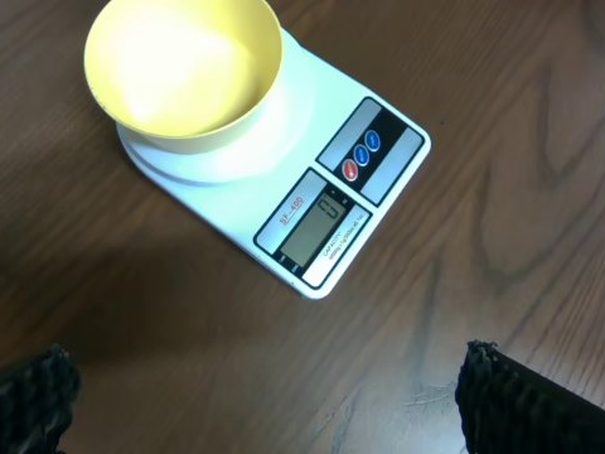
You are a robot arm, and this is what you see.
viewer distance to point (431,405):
26.8 centimeters.
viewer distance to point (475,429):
9.7 centimeters.
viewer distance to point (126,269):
27.8 centimeters.
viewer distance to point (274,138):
28.0 centimeters.
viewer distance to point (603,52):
36.5 centimeters.
